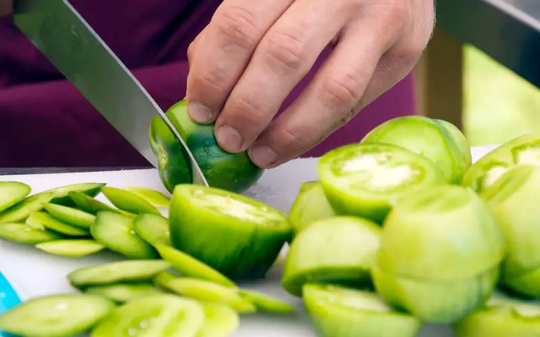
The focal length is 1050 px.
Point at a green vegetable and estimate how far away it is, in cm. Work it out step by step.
Position in the image: (439, 254)
Endpoints: (414, 313), (465, 188)
Span in the image = √((465 − 414)² + (313 − 188)²) = 135 px
Actual span ≈ 5.6 cm
Depth = focal length × actual span ÷ span in the image = 1050 × 5.6 ÷ 135 = 43.6 cm
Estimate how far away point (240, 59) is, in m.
0.577
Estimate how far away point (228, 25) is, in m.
0.567
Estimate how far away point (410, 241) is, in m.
0.430
